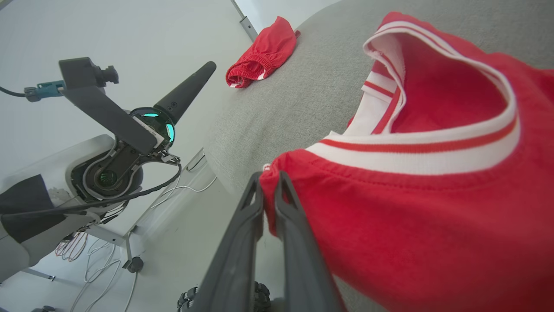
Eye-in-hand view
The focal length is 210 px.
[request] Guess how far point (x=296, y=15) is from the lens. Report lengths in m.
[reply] Close to 0.900 metres.
